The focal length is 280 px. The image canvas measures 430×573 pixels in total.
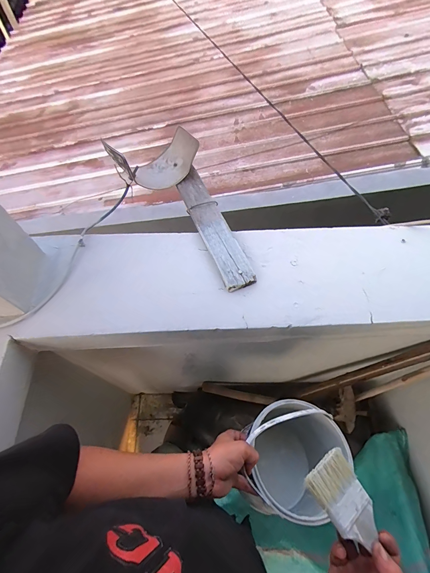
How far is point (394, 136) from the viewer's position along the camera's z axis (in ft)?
6.713

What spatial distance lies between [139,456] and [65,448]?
0.097 m

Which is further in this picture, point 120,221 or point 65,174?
point 65,174

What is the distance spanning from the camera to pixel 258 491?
44.2cm

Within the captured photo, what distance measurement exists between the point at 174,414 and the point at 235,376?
353 millimetres

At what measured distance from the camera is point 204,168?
84.77 inches

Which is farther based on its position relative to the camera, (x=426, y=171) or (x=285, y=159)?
(x=285, y=159)

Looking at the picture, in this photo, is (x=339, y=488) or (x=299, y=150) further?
(x=299, y=150)

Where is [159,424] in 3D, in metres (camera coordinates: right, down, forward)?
(-0.250, 0.617, 1.260)

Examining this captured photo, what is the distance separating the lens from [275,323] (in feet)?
1.646

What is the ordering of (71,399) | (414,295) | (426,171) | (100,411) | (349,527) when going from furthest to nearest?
(426,171) > (100,411) > (71,399) > (414,295) > (349,527)

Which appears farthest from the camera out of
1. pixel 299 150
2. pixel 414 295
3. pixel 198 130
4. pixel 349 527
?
pixel 198 130

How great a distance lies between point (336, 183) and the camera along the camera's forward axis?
1.792 meters

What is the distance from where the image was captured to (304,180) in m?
1.958

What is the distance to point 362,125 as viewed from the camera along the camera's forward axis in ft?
7.199

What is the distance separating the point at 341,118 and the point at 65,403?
2724 mm

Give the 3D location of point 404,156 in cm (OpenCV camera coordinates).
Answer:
(131.7, -90.3, 195.2)

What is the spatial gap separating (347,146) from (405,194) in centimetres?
64.6

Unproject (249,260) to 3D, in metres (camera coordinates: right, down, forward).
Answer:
(0.068, -0.051, 0.553)

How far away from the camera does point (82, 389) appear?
94.8 centimetres

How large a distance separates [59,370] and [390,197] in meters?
1.921

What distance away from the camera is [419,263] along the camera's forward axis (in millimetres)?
551

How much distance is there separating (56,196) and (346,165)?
2.352 metres
